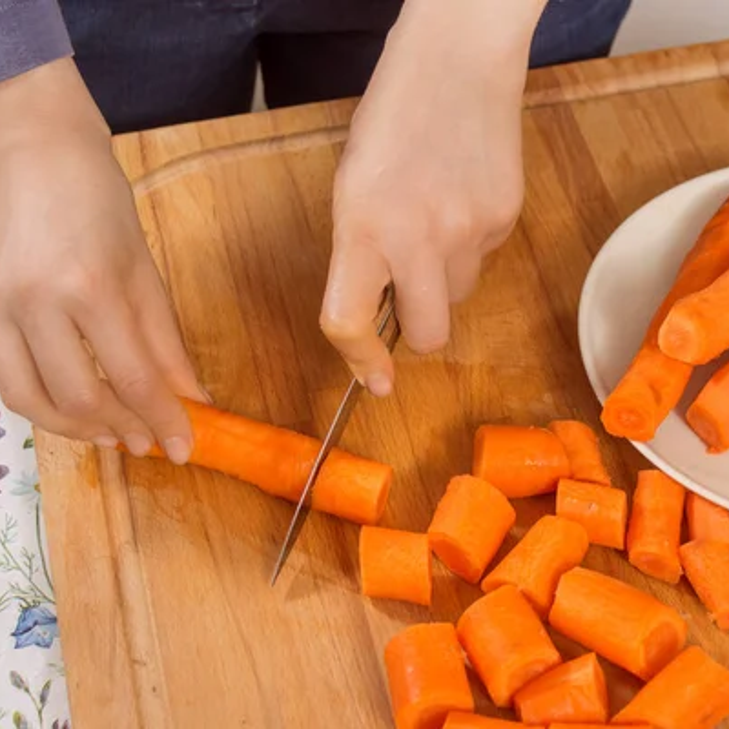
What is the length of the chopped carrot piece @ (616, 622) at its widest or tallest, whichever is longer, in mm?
58 mm
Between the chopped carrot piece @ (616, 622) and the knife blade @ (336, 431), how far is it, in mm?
161 mm
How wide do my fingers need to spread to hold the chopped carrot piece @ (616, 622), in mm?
32 mm
